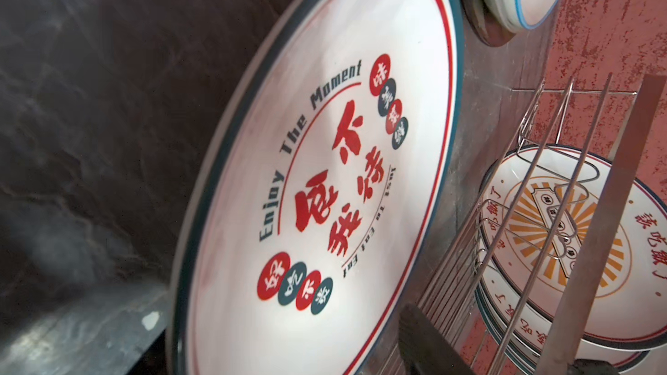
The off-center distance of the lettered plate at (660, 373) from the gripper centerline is 35.6 centimetres right.
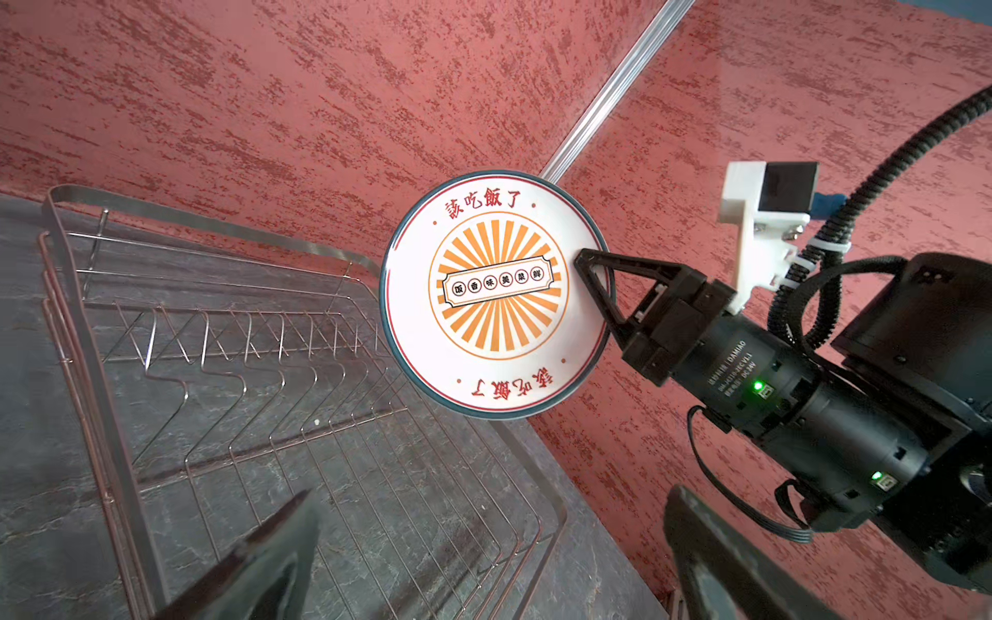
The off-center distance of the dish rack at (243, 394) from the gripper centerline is 23.9 centimetres left.
